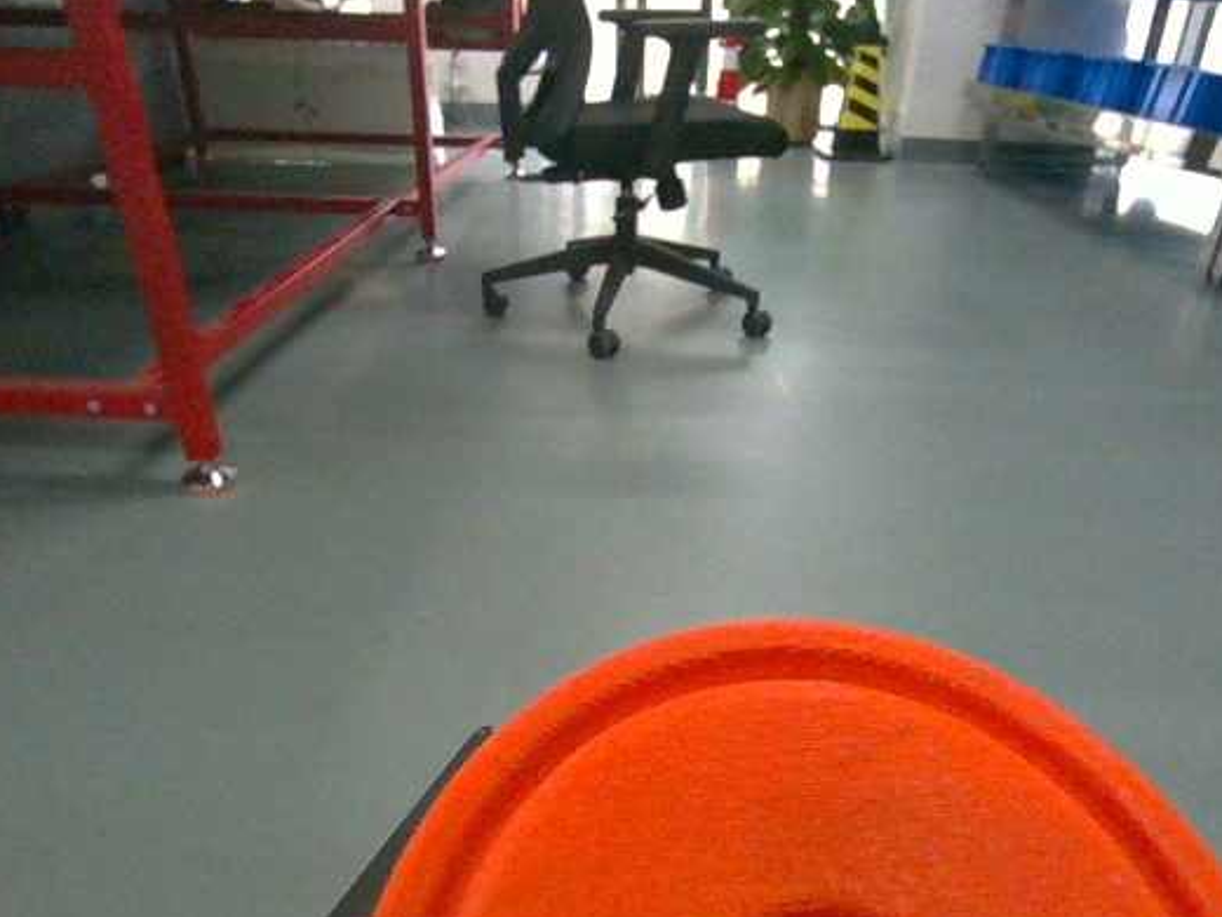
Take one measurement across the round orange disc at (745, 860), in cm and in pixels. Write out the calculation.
True span ≈ 6.5 cm
Endpoints: (400, 860), (1213, 860)
Span in pixels = 1213 - 400 = 813 px
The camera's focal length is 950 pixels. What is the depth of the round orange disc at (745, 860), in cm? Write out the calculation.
Distance = focal length × true span / span in pixels = 950 × 6.5 / 813 = 7.6 cm
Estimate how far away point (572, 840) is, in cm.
8.0
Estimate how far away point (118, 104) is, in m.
1.112
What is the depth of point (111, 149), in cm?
114.6
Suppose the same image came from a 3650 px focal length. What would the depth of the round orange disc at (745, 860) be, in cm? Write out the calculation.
Distance = focal length × true span / span in pixels = 3650 × 6.5 / 813 = 29.2 cm
